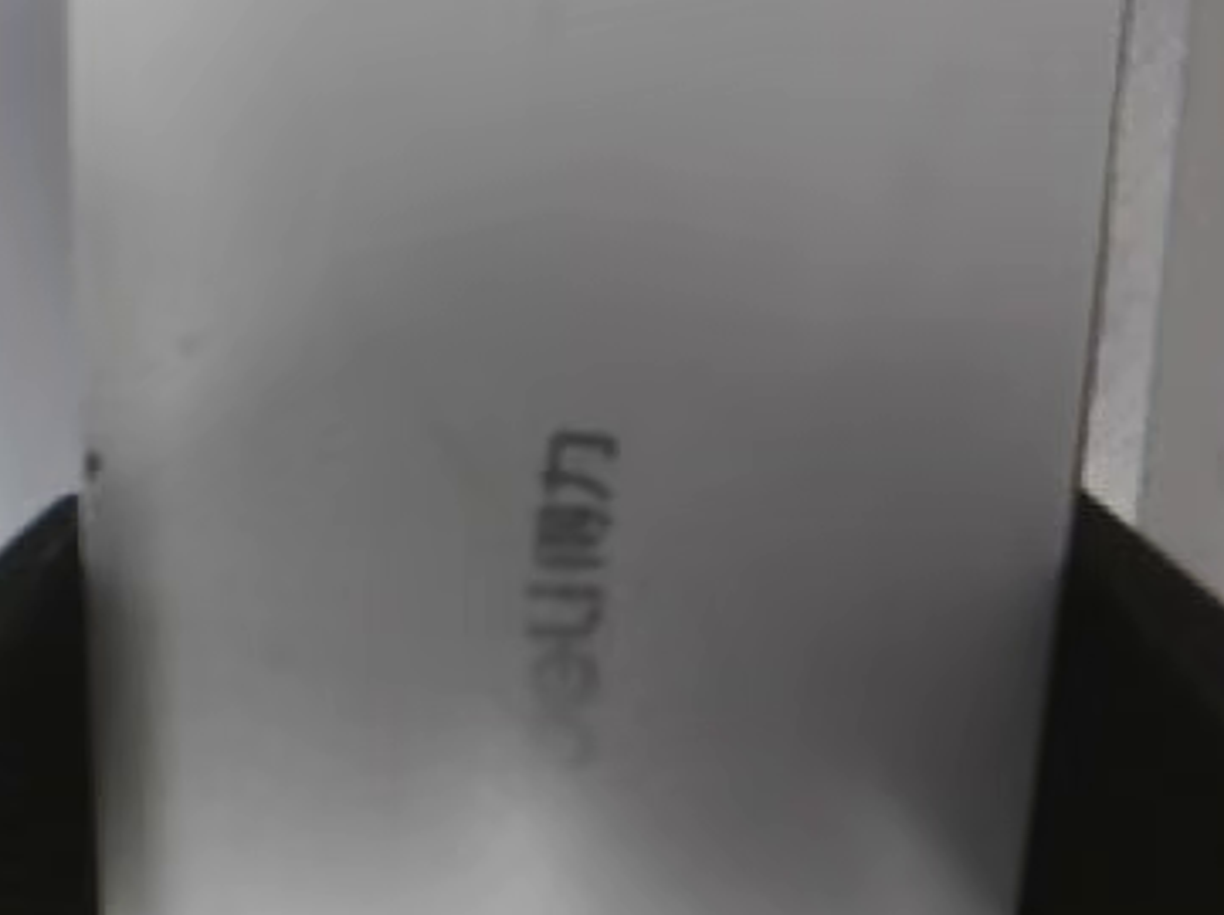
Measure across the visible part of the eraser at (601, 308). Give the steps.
Real span: about 6.0 cm
Edge pixels: (83, 308), (1090, 308)
Apparent span = 1090 - 83 = 1007 px
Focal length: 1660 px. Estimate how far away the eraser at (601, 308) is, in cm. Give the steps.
Depth = focal length * real span / apparent span = 1660 * 6.0 / 1007 = 9.9 cm
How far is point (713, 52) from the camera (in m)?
0.097
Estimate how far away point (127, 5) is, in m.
0.096
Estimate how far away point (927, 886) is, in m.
0.107
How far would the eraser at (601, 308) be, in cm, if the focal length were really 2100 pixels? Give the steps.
Depth = focal length * real span / apparent span = 2100 * 6.0 / 1007 = 12.5 cm
